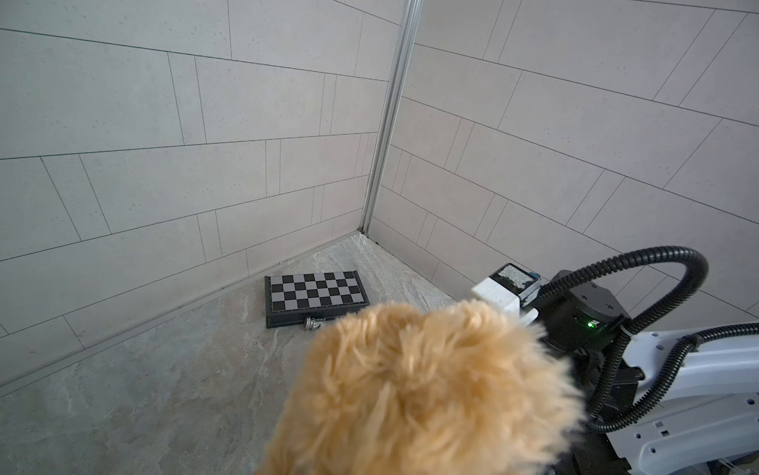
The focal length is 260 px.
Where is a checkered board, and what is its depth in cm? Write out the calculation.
Pixel: (325, 294)
Opposite edges: (266, 302), (366, 295)
Span in pixels = sqrt((366 - 266)^2 + (302 - 295)^2) = 100 px
Actual span ≈ 24.3 cm
Depth = focal length * actual span / span in pixels = 260 * 24.3 / 100 = 63.2 cm
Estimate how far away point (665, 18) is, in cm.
45.8
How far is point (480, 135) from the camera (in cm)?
69.4
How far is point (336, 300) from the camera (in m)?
0.663
